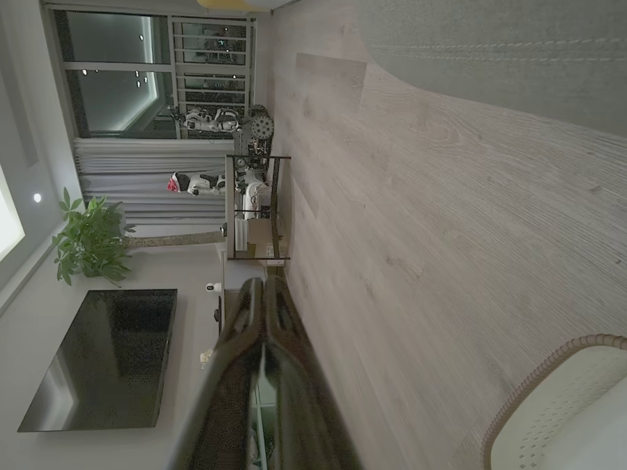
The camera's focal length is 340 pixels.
Prompt: Am I right that point [383, 466] is closer to the camera than point [137, 450], or not?
(A) No
(B) Yes
Response: B

Prompt: Looking at this photo, is point [65, 250] or point [387, 418] farther from where the picture was taken?
(A) point [387, 418]
(B) point [65, 250]
Response: B

Prompt: Is point [349, 180] at less than 63 centimetres from the camera?
(A) Yes
(B) No
Response: B

